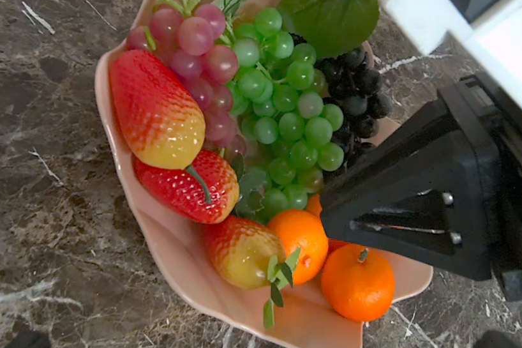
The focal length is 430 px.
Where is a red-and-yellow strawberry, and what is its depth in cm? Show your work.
Position in the image: (161, 121)
Edges: (114, 60), (190, 163)
Span in pixels = √((190 - 114)² + (163 - 60)²) = 128 px
Actual span ≈ 6.0 cm
Distance from the camera = focal length · actual span / span in pixels = 430 · 6.0 / 128 = 20.2 cm
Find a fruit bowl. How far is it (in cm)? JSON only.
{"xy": [310, 329], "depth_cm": 23.0}
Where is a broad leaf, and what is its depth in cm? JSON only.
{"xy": [331, 7], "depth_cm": 29.6}
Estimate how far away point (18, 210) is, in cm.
22.5
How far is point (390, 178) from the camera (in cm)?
20.3
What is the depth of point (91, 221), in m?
0.243
